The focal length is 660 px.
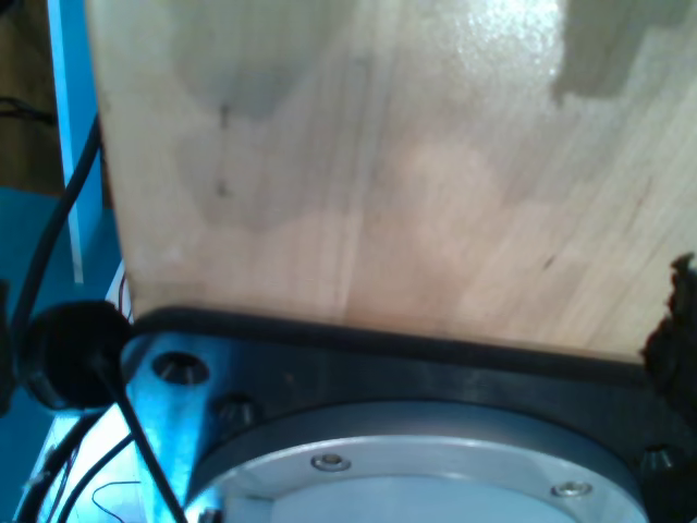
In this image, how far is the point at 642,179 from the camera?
4.21 inches

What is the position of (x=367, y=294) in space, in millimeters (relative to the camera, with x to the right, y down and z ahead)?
(4, 6, 129)

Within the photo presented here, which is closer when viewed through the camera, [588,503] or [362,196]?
[362,196]

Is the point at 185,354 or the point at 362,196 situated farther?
the point at 185,354

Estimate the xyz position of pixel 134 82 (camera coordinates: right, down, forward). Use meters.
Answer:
(-0.031, -0.027, 0.099)

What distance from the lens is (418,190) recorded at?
11.0 centimetres

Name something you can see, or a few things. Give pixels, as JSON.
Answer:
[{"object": "black lead", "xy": [54, 239]}]

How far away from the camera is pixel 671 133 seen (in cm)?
10.1

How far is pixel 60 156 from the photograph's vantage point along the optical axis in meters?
1.080

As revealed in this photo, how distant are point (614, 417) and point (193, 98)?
0.110 metres

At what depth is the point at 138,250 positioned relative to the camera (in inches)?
4.84

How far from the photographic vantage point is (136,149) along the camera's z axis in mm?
107

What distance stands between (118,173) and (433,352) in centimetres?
7.0

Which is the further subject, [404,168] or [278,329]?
[278,329]

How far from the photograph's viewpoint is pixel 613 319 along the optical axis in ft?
0.430

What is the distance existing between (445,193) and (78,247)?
100.0 cm

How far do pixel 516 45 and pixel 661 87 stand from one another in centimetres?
2.2

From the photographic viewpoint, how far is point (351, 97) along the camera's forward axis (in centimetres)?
9.9
